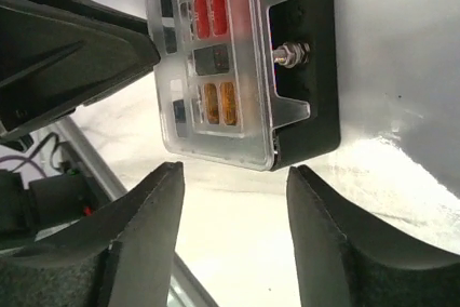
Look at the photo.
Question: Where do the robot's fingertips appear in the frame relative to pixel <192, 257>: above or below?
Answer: Above.

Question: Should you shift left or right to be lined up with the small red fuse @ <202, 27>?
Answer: left

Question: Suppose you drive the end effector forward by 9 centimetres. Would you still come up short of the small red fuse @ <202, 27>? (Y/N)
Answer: N.

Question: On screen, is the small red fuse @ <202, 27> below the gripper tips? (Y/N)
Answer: N.

